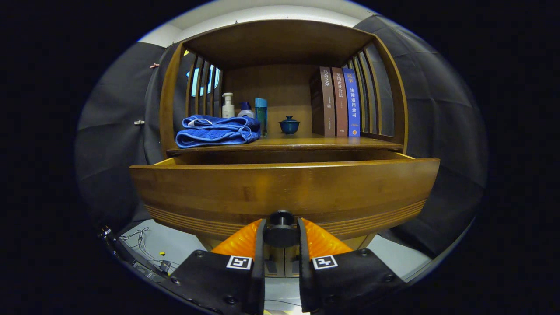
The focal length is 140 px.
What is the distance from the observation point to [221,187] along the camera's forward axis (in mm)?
145

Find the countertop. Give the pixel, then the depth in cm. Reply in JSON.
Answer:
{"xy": [297, 142], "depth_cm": 26.3}

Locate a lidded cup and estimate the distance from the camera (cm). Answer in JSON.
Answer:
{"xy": [289, 125], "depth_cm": 44.7}

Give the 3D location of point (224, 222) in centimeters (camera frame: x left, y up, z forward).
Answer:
(7.4, -8.5, 15.5)

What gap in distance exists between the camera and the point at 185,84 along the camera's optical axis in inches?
28.81

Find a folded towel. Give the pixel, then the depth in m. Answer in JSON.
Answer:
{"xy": [217, 130], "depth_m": 0.261}

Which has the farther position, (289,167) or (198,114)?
(198,114)

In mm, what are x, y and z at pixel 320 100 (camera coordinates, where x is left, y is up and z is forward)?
(-119, 231, 412)

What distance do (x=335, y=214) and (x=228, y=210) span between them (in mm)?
126

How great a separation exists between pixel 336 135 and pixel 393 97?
0.227 meters

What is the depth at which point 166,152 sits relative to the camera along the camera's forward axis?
0.798 feet

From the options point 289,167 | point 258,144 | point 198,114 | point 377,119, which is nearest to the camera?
point 289,167

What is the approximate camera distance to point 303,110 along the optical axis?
0.541m

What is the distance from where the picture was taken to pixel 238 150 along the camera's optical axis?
0.795 feet

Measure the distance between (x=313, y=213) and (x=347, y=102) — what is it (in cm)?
39.6

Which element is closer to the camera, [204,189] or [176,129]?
[204,189]

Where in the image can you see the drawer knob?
[281, 227]

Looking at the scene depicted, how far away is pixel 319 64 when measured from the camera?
471mm

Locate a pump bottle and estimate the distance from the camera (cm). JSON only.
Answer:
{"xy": [227, 106], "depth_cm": 42.3}

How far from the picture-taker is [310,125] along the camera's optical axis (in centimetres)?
56.0

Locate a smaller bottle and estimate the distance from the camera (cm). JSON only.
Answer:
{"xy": [245, 110], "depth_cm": 44.2}

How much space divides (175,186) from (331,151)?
25.9 centimetres

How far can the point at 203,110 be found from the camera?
40.0cm
